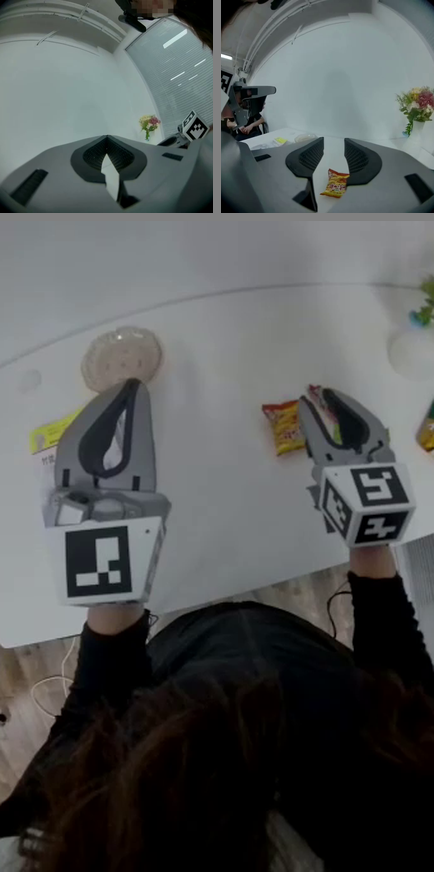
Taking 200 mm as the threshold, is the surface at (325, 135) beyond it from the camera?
Yes.
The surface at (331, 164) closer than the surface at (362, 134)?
Yes.
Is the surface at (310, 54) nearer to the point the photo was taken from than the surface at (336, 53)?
No.
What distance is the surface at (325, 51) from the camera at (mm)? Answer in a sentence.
The surface at (325, 51) has a depth from the camera of 483 mm.
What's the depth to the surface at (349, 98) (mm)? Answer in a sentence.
The distance between the lens and the surface at (349, 98) is 423 mm.
